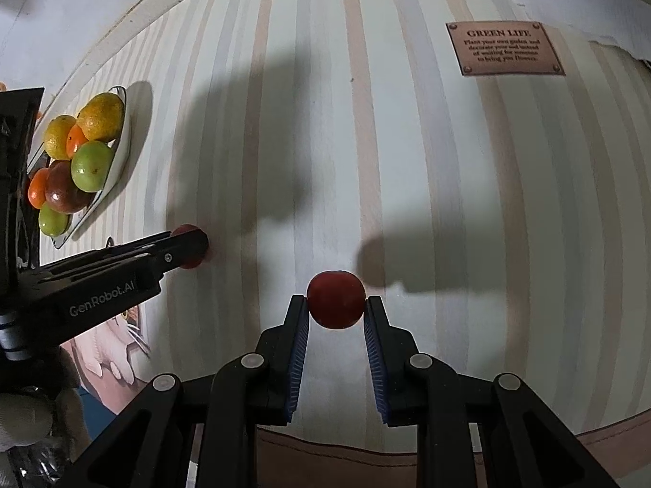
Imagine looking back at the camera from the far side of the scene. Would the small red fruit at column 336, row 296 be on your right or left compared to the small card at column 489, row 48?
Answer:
Right
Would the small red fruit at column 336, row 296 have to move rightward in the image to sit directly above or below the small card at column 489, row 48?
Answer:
Yes
